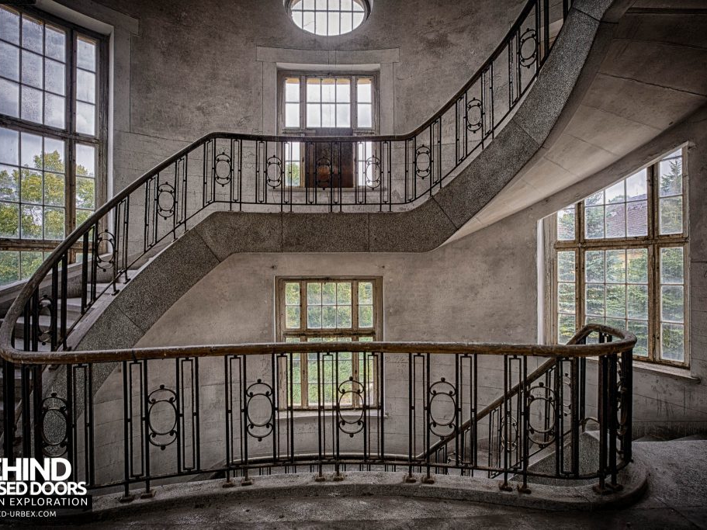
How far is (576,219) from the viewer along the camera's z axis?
17.6 feet

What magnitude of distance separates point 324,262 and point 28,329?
336 centimetres

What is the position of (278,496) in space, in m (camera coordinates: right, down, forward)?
(-0.41, 1.28, 2.25)

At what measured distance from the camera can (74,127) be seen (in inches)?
193

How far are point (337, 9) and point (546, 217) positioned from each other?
417 centimetres

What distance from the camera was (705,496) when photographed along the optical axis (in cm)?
223

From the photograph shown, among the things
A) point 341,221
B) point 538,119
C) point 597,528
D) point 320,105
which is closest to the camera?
point 597,528

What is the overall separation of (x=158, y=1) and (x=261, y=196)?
284 cm

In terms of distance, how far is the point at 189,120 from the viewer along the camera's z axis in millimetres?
5437

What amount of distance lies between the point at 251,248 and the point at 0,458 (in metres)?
2.34

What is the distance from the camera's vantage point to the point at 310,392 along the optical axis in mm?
5655

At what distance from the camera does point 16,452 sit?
2.61m

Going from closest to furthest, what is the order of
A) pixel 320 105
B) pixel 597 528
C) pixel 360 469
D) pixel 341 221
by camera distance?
pixel 597 528, pixel 341 221, pixel 360 469, pixel 320 105

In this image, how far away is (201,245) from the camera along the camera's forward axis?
3.85 meters

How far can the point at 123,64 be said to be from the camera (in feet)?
16.7

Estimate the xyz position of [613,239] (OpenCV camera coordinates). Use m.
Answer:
(3.23, -0.32, 5.07)

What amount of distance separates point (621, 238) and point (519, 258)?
1.18 meters

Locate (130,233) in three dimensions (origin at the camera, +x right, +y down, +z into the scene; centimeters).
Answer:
(-278, -40, 510)

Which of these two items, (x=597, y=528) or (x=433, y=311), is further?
(x=433, y=311)

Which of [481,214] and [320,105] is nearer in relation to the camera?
[481,214]

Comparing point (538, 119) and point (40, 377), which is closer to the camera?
point (40, 377)

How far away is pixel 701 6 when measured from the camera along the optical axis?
8.22 feet

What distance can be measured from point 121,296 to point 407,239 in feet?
8.42
